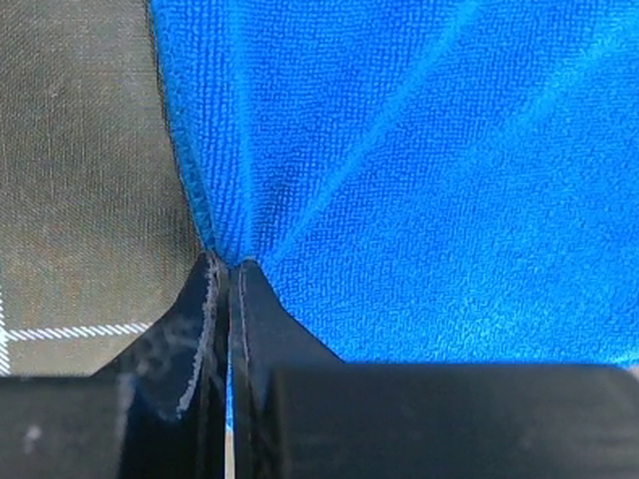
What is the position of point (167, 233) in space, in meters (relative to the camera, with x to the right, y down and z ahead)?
(-0.036, -0.001, 0.147)

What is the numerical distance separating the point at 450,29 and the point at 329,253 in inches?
2.30

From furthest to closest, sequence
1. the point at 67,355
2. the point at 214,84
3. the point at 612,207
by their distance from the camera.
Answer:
the point at 612,207 > the point at 67,355 > the point at 214,84

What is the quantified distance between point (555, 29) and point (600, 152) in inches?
1.46

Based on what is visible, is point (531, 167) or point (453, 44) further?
point (531, 167)

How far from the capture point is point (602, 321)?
19.2 cm

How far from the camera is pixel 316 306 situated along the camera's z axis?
0.535 feet

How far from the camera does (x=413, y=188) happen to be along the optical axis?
156 millimetres

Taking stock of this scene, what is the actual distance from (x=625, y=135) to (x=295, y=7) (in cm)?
9.3

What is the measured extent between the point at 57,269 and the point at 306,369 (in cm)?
12.2

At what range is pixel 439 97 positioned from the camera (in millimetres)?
148

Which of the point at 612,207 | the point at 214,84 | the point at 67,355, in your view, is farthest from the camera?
the point at 612,207

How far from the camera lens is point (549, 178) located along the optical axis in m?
0.167

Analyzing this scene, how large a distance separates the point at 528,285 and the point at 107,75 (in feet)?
0.402

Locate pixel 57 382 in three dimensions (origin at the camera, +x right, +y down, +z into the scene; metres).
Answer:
(-0.014, 0.008, 0.034)

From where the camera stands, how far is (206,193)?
138 millimetres

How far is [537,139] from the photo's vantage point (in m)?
0.161

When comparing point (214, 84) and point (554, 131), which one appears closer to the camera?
point (214, 84)

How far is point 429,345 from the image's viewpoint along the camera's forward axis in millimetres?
179

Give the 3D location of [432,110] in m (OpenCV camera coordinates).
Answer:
(0.026, -0.030, 0.149)

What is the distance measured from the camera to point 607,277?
18.7 cm
